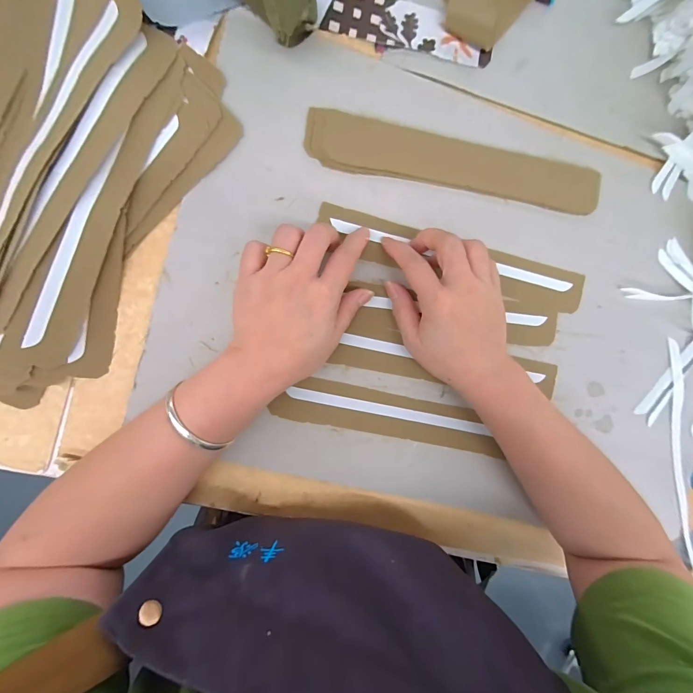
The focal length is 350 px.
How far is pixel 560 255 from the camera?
33.8 cm

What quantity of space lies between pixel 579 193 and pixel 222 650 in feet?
1.46

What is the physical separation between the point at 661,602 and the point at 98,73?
529 mm

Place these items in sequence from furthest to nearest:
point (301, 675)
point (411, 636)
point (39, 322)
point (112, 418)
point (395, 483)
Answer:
1. point (395, 483)
2. point (112, 418)
3. point (39, 322)
4. point (411, 636)
5. point (301, 675)

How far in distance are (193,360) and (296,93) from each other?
0.24 metres

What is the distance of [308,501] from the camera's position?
306 millimetres

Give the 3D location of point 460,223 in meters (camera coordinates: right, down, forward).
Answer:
(0.103, -0.111, 0.313)

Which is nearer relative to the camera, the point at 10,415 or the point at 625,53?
the point at 10,415

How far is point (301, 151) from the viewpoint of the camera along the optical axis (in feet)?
0.96

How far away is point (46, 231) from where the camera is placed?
249mm

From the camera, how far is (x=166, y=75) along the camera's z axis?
0.27 m

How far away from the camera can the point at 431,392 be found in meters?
0.32

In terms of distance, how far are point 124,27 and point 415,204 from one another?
254 mm

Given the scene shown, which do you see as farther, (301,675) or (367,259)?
(367,259)

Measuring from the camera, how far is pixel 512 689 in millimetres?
181

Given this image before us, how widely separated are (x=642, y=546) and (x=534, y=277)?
0.23m

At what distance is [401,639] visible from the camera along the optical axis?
19.5cm

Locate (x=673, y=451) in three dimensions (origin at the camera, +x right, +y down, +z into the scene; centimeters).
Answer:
(33.6, 10.8, 35.5)

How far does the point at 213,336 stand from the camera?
0.29 metres

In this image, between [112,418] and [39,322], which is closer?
[39,322]

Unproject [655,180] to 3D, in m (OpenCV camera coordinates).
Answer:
(0.304, -0.163, 0.340)

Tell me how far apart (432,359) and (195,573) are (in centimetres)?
22.0

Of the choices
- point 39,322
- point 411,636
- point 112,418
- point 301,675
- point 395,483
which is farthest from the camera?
point 395,483
